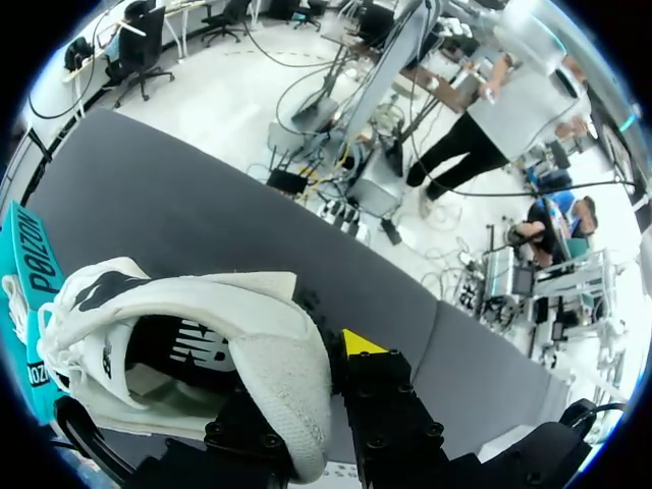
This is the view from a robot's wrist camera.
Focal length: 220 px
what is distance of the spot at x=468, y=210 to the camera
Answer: 65.6 inches
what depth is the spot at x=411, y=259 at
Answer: 52.1 inches
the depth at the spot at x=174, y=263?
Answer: 10.6 inches
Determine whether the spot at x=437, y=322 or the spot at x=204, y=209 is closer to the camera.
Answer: the spot at x=204, y=209
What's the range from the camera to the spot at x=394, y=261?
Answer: 50.5 inches
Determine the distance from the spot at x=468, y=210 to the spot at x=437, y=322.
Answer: 69.7 inches
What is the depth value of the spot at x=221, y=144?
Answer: 45.3 inches
